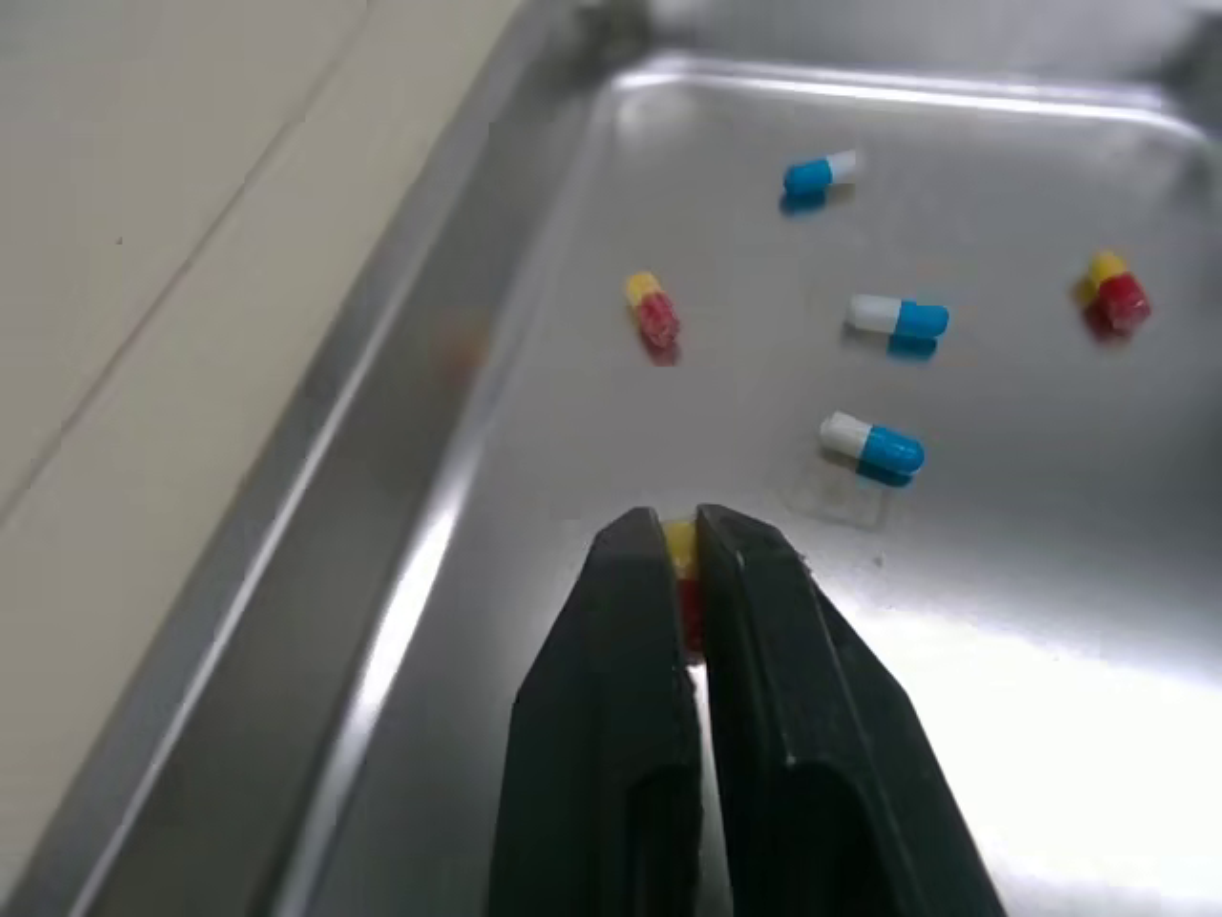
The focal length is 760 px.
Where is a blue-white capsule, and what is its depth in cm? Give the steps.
Location: (867, 444)
Edge pixels: (822, 427), (923, 462)
Span in pixels = √((923 - 822)² + (462 - 427)²) = 107 px
True span ≈ 2.0 cm
Depth = focal length × true span / span in pixels = 760 × 2.0 / 107 = 14.2 cm
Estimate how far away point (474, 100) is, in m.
0.19
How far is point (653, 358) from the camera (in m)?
0.18
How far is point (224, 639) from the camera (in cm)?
11.6
